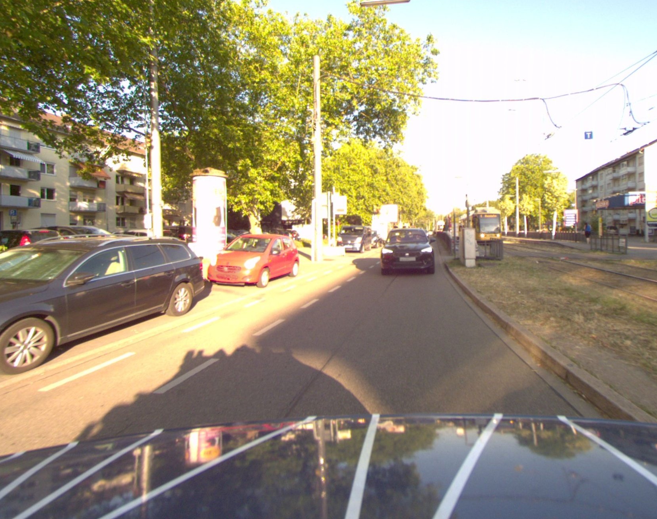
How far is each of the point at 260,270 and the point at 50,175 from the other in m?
43.6

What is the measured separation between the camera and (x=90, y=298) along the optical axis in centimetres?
548

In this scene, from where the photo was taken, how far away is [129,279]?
20.5 ft

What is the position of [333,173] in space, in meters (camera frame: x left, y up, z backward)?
(-1.15, 12.15, -50.49)

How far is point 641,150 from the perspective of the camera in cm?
5534

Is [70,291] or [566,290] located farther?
[566,290]

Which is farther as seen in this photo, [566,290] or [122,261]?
[566,290]

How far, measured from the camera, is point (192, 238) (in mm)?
17643

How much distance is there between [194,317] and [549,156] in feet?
264

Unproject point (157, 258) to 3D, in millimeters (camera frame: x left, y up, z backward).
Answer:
(2954, 47, -6950)

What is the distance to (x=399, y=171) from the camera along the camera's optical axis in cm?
5402

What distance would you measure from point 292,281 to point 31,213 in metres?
40.8

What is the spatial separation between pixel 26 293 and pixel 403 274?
1036cm

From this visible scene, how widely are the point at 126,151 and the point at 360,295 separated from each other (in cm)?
1852

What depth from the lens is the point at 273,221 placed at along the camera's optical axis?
6335 cm

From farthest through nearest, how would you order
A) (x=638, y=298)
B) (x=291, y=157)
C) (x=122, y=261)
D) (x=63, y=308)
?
(x=291, y=157)
(x=638, y=298)
(x=122, y=261)
(x=63, y=308)

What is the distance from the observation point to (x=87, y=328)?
5.45m

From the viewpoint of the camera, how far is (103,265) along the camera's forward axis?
19.8 ft

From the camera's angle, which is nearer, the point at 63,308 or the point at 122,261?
the point at 63,308

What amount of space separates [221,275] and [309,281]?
3267 millimetres

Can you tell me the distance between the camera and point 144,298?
20.9 feet

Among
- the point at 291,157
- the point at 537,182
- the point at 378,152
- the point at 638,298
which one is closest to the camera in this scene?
the point at 638,298

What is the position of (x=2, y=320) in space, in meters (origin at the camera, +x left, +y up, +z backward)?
(3.46, -0.64, -4.52)
